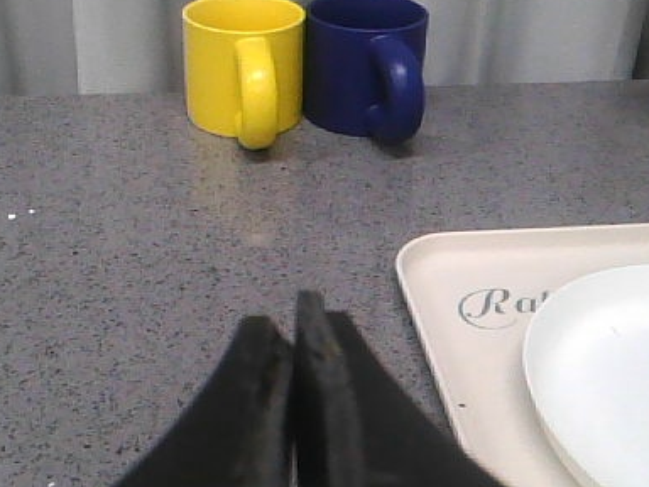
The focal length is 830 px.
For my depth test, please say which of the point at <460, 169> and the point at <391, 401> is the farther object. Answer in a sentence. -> The point at <460, 169> lies farther out.
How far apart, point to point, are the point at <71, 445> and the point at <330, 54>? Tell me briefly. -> 328 millimeters
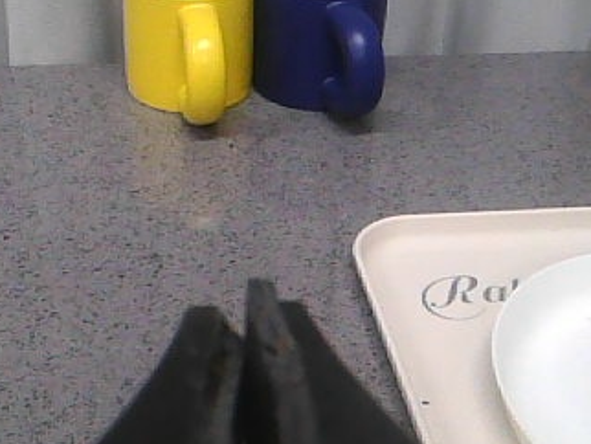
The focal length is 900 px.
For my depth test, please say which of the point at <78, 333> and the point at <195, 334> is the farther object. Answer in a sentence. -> The point at <78, 333> lies farther out.
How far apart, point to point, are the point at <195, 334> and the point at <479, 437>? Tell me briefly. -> 276 millimeters
